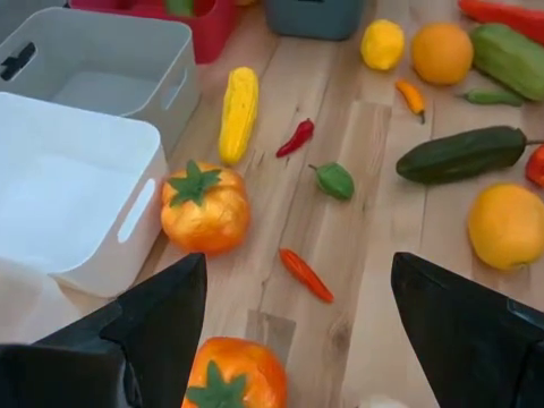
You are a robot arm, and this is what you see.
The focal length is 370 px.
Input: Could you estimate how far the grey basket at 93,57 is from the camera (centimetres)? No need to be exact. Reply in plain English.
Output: The range from the camera to the grey basket at 93,57 is 45 centimetres.
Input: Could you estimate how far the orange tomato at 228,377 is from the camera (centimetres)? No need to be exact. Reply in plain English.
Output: The range from the camera to the orange tomato at 228,377 is 22 centimetres.
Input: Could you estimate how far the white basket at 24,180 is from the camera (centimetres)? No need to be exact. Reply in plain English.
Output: The range from the camera to the white basket at 24,180 is 38 centimetres.
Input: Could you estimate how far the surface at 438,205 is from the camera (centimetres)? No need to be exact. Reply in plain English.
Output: The range from the camera to the surface at 438,205 is 34 centimetres.
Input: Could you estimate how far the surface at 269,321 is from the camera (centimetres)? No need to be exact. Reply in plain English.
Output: The range from the camera to the surface at 269,321 is 29 centimetres.
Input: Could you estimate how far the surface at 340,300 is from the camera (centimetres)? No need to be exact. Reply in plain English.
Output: The range from the camera to the surface at 340,300 is 30 centimetres.
